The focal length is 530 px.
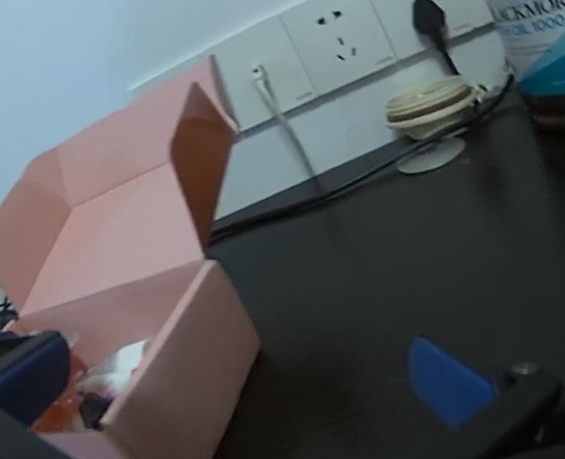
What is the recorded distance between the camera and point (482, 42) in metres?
0.46

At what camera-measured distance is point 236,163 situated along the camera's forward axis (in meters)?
0.52

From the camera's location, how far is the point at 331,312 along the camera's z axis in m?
0.28

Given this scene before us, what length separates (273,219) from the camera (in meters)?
0.45

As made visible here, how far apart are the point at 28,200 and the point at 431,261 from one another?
291 millimetres

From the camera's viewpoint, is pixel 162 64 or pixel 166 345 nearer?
pixel 166 345

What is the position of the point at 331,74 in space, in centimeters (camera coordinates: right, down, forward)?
(4.8, -14.4, 47.7)

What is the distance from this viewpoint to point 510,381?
0.287 feet

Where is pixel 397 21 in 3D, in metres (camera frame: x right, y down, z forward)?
(0.110, -0.192, 0.454)

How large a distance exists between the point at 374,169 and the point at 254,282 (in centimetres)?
14.3

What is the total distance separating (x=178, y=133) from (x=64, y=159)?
0.611ft

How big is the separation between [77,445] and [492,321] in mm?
175

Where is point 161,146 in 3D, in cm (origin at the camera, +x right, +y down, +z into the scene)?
(-8.5, -5.8, 36.1)

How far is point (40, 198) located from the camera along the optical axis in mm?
376

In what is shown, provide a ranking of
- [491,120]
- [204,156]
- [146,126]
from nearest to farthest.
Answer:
[204,156]
[146,126]
[491,120]

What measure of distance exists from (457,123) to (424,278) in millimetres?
202

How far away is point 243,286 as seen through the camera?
0.36m

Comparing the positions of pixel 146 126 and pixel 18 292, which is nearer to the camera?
pixel 18 292

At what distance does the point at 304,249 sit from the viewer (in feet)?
1.20

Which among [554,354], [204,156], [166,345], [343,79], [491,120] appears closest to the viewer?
[554,354]

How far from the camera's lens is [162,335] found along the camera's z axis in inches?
8.13

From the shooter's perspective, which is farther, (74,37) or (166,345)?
(74,37)

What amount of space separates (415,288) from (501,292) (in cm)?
4.9
